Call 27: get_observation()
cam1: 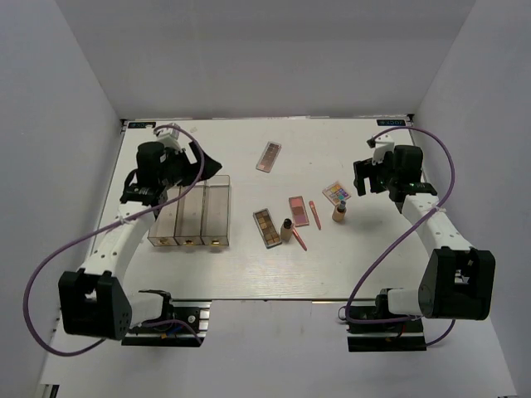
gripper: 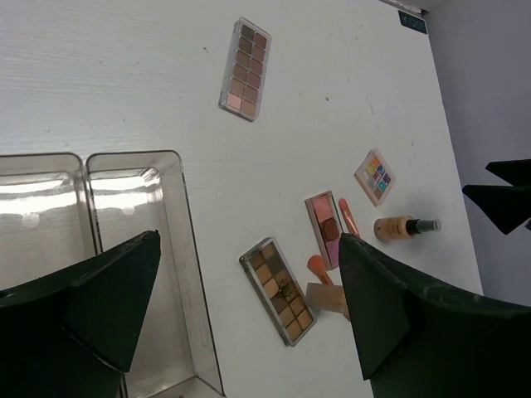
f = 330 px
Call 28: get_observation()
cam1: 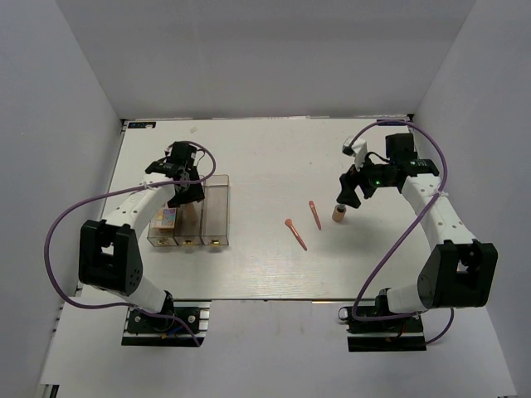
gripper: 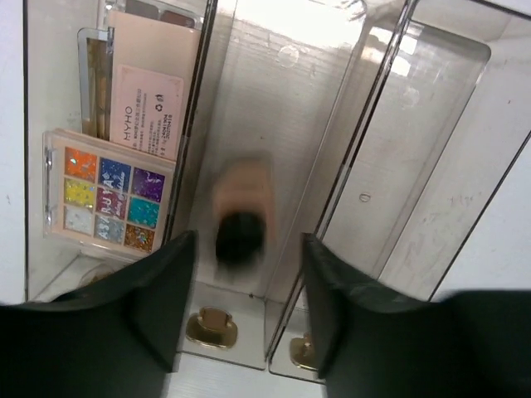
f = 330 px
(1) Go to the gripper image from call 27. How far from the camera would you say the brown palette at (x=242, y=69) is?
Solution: Around 41.9cm
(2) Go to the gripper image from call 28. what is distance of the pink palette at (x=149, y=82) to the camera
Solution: Around 16.9cm
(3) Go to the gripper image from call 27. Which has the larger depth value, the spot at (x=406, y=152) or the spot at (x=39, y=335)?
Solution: The spot at (x=406, y=152)
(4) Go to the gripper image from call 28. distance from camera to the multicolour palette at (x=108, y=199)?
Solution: Around 19.0cm
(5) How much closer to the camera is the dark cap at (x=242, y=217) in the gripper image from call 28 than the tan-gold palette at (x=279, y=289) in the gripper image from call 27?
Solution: 19.8cm
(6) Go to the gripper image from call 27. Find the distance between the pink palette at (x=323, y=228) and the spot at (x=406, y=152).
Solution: Around 27.9cm
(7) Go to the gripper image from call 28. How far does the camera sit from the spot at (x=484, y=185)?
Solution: Around 22.5cm
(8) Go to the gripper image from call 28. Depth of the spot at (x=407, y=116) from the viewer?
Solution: Around 20.9cm
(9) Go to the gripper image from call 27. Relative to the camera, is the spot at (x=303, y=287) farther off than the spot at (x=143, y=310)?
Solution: Yes
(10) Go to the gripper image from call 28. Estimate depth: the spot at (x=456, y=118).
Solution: Around 20.8cm
